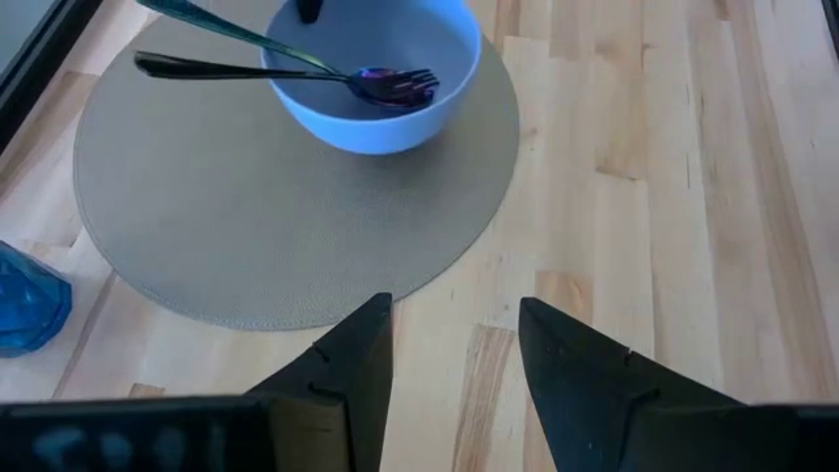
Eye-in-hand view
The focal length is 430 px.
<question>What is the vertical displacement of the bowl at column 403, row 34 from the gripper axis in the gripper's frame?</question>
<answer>Go 94mm up.</answer>
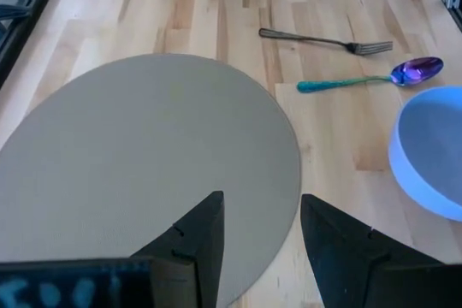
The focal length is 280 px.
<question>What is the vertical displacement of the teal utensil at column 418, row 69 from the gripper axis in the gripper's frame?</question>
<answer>Go 38mm up.</answer>
